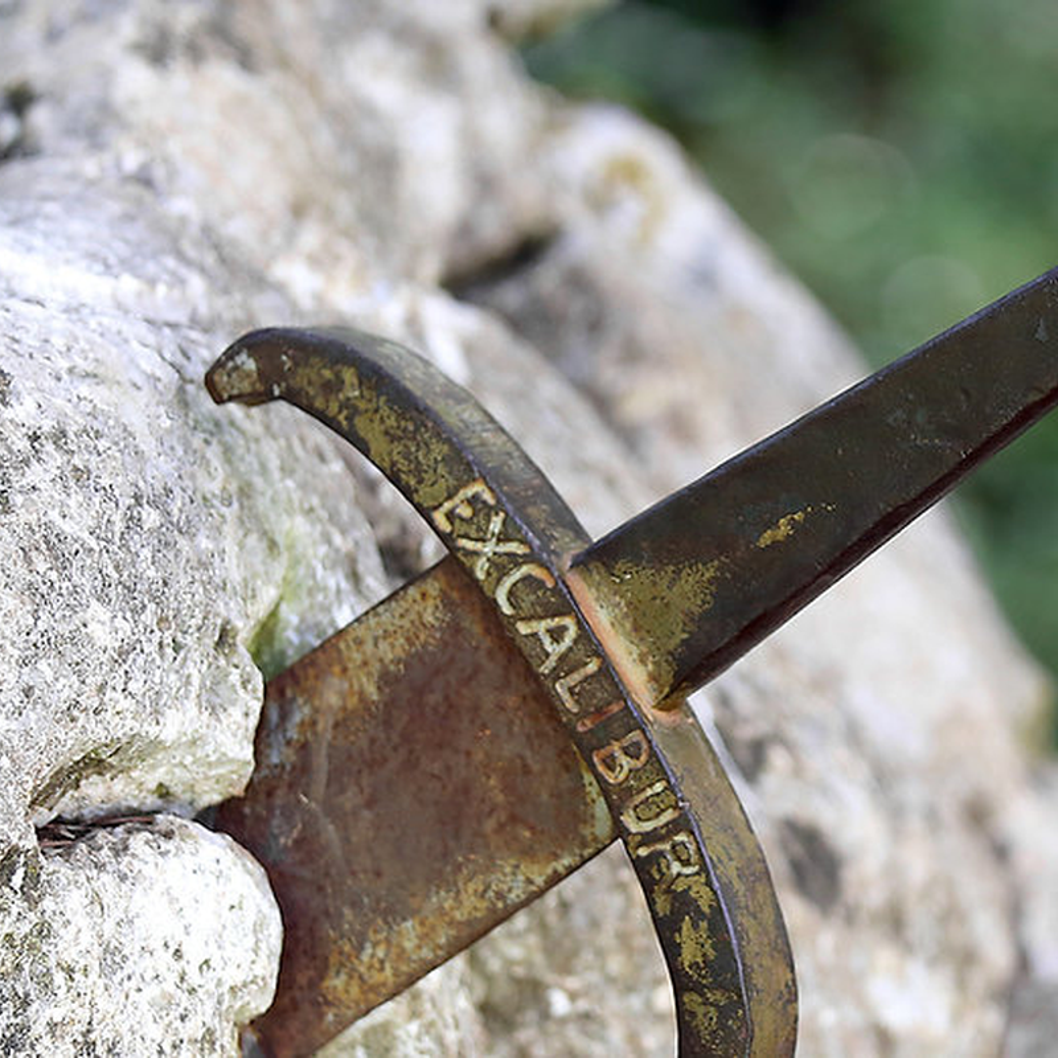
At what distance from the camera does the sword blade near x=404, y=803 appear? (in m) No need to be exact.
around 0.57 m
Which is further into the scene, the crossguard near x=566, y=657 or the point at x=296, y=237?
the point at x=296, y=237
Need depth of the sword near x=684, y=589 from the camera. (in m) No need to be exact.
around 0.54 m
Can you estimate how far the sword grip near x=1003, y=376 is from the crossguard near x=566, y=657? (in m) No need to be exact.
around 0.10 m
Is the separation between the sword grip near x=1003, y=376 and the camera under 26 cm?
no
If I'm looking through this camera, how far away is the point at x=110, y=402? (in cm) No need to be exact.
around 57 cm
